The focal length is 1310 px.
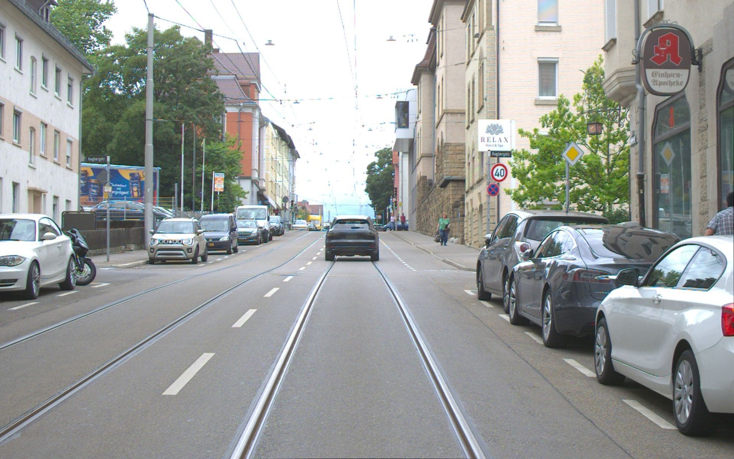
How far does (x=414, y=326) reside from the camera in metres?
17.1

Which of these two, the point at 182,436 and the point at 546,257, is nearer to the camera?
the point at 182,436

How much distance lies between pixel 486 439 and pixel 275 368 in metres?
4.06

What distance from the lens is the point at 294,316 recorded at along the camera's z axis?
18564 millimetres

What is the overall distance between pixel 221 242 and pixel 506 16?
51.9 ft

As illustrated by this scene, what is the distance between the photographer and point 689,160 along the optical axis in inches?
1010

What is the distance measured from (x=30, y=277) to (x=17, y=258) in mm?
386

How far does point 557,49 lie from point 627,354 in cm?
4698

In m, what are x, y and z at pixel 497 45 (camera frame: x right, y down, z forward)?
(5.79, -7.75, 57.12)

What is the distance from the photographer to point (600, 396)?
36.8ft

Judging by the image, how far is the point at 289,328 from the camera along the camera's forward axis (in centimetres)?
1677

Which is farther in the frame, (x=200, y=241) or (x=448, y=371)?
(x=200, y=241)

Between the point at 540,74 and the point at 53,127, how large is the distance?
21013 mm

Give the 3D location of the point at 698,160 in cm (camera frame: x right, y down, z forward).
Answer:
(654, -125, 2567)

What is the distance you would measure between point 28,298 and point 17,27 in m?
30.2

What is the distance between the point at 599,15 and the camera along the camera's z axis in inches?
2252

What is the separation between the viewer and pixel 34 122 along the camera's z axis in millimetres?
52140

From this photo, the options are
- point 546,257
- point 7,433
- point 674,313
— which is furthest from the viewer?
point 546,257

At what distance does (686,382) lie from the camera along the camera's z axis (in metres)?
9.38

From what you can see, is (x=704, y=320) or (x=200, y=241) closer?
(x=704, y=320)

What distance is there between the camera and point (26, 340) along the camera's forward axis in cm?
1484

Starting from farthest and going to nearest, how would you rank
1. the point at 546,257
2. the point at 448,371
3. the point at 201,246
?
the point at 201,246 > the point at 546,257 > the point at 448,371

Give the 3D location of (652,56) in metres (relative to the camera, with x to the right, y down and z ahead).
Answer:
(4.80, -2.78, 21.80)
